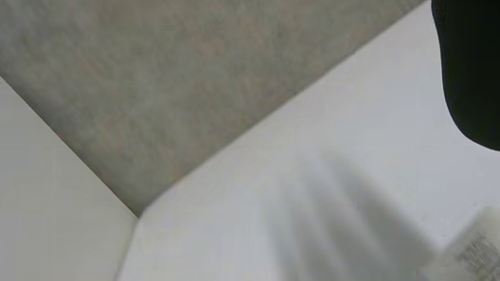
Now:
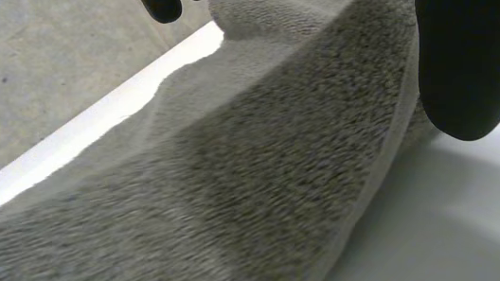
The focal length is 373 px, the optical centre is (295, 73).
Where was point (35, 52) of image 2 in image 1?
[303, 10]
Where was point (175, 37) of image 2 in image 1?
out of view
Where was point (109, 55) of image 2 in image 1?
[360, 14]
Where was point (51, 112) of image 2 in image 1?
[311, 65]
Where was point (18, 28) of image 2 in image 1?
out of view
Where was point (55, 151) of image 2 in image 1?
[329, 100]
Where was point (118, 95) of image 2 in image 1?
[373, 52]
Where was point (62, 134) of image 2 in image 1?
[326, 86]
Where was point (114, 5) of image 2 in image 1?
out of view
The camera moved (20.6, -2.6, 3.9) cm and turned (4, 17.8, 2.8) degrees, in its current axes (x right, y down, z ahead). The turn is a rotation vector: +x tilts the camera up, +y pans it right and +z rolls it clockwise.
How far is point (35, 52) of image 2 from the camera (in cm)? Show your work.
Match in image 1: (303, 10)
Lens distortion: small
Without the rotation = (303, 10) rotated by (-4, -17.8, -2.8) degrees = (182, 37)
Shift in x = 182 − 35 = 147 px
Pixels from centre = 182 − 295 = -113 px
Depth = (focal length × move right − pixels from centre × move ahead) / shift = (373 × 20.6 − (-113) × 3.9) / 147 = (7683.8 − (-440.7)) / 147 = 8124.5 / 147 = 55.3 cm
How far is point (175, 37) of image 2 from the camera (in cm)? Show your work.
Match in image 1: out of view, so can't triangulate
Depth ≈ 64.1 cm
